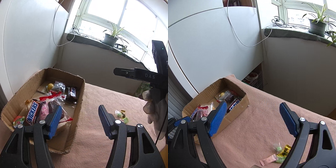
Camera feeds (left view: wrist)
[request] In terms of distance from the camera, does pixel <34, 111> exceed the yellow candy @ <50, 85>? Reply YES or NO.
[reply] NO
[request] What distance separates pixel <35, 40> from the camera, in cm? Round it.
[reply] 26 cm
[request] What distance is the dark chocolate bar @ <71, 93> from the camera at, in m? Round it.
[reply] 0.27 m
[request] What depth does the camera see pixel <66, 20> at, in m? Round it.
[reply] 0.53 m
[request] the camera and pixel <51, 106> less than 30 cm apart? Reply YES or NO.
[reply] YES
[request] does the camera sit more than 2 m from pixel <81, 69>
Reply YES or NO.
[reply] NO
